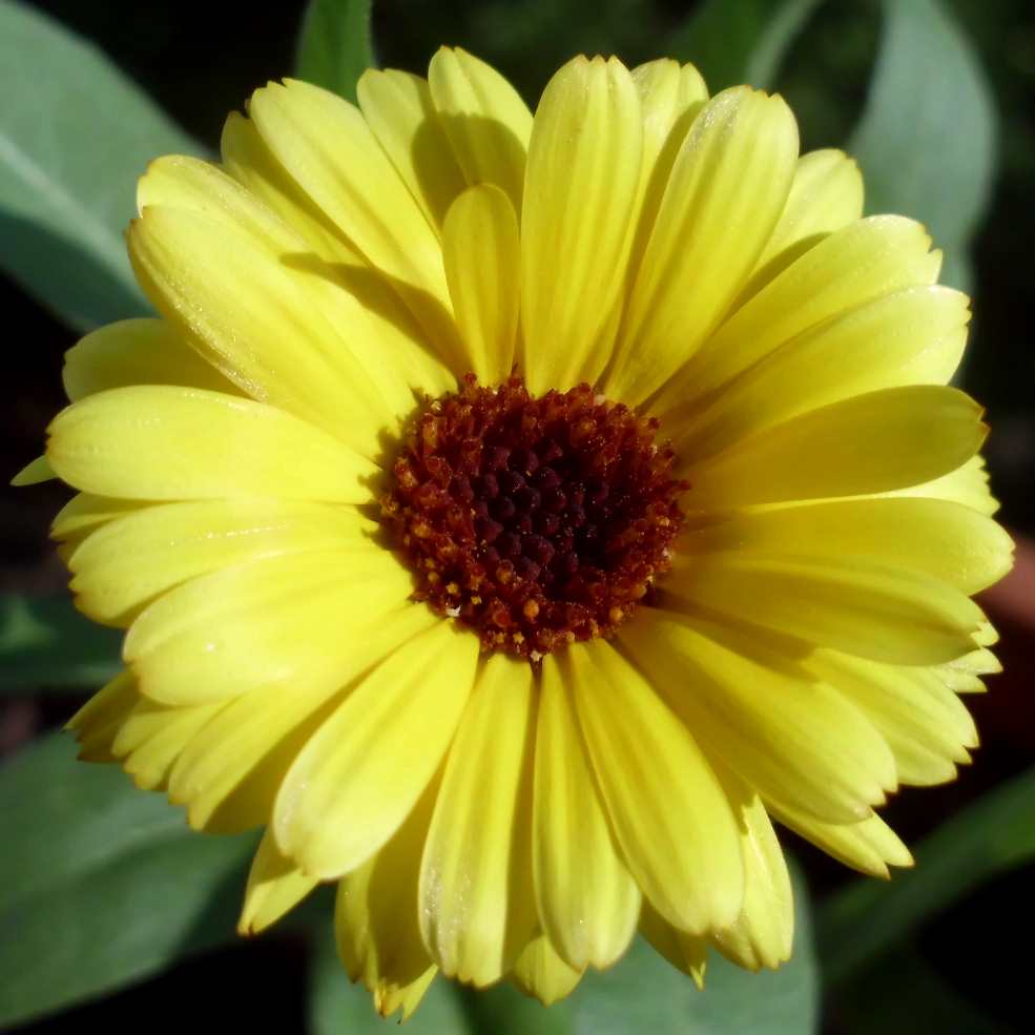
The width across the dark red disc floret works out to 1.7 centimeters.
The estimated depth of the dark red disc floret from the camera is 12.5 centimeters.
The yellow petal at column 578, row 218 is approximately 0.6 centimeters in width.
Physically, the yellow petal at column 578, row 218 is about 1.8 centimeters in length.
